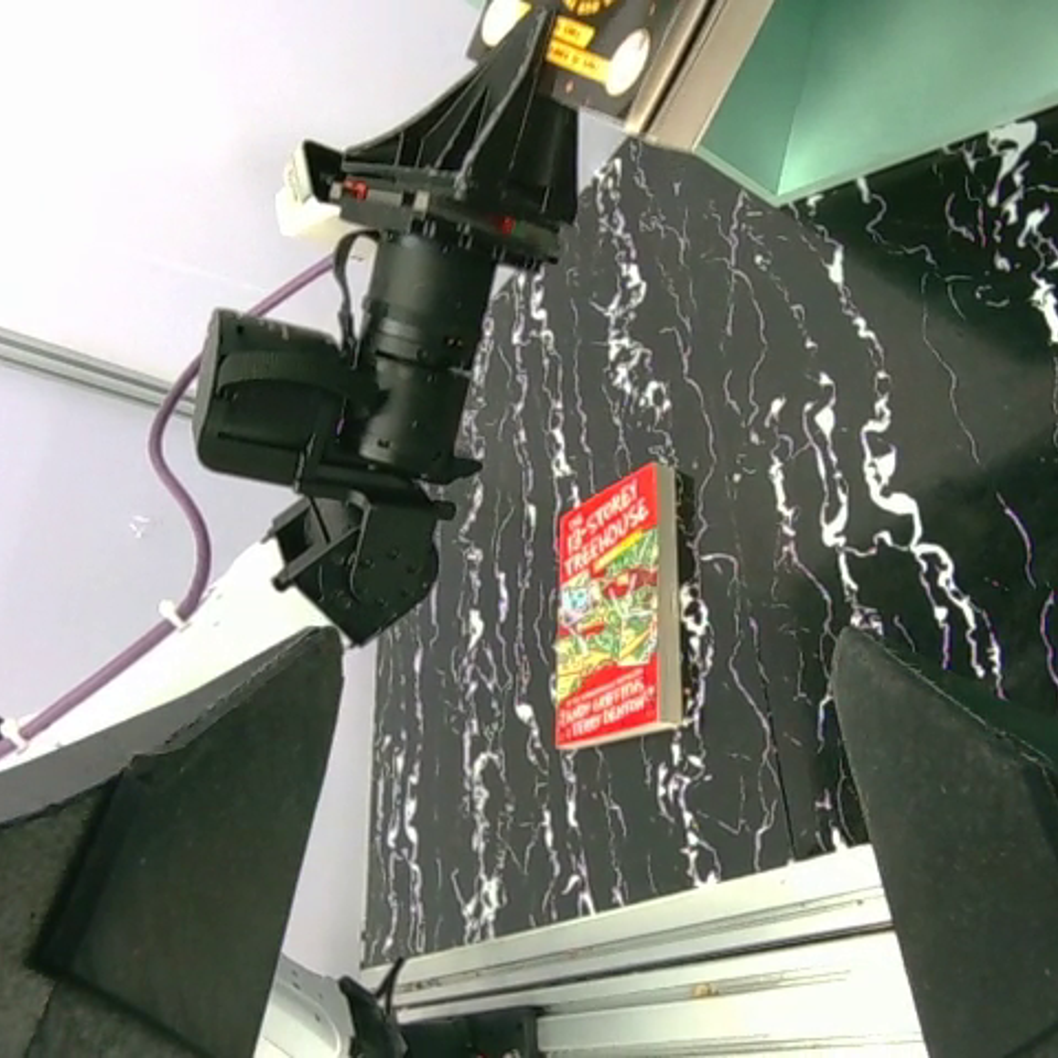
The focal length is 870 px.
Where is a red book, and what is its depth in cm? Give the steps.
Location: (618, 552)
Opposite edges: (612, 485), (620, 736)
Apparent size = √((620 - 612)² + (736 - 485)²) = 251 px
Actual size ≈ 19.8 cm
Depth = focal length · actual size / apparent size = 870 · 19.8 / 251 = 68.6 cm
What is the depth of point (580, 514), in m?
0.721
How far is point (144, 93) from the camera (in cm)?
76.6
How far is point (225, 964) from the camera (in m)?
0.103
